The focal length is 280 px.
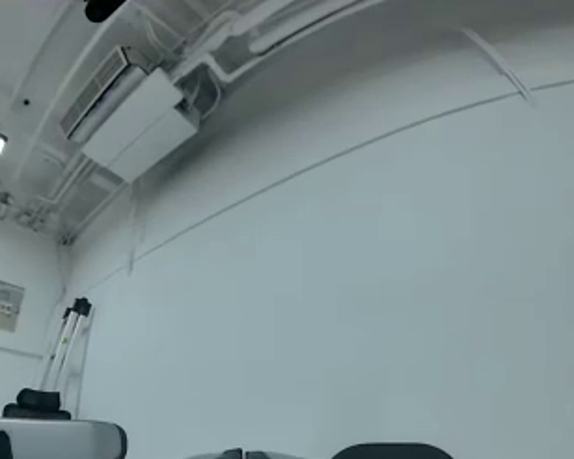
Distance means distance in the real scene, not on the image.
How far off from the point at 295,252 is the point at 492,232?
2.314 feet

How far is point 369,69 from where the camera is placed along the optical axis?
58.23 inches

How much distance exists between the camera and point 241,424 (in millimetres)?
874

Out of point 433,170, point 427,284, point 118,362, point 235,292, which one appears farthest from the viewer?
point 118,362

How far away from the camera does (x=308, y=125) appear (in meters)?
1.499

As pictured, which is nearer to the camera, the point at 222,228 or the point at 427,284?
the point at 427,284

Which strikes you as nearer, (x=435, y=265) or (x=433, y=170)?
(x=435, y=265)

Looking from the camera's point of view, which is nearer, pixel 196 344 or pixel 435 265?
pixel 435 265

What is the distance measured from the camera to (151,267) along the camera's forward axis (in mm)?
1664

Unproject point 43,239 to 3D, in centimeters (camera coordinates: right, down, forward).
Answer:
(-281.1, -4.0, 260.1)

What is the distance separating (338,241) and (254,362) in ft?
1.862

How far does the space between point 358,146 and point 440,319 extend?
794mm

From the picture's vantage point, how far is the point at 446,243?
2.873 ft

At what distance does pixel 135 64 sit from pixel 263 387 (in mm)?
1871

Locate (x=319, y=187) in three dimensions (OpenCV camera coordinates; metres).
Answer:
(0.141, -0.182, 1.254)

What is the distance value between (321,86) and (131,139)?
1263 mm

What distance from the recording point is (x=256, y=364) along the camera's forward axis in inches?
38.57

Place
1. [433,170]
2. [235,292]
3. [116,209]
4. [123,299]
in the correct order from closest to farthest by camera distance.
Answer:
[433,170] < [235,292] < [123,299] < [116,209]

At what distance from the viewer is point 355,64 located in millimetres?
1564

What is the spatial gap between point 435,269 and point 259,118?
137.2 centimetres

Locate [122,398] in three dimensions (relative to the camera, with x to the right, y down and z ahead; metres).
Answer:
(-0.967, 0.960, 1.260)

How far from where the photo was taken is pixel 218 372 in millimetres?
1041

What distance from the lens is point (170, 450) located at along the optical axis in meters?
0.939
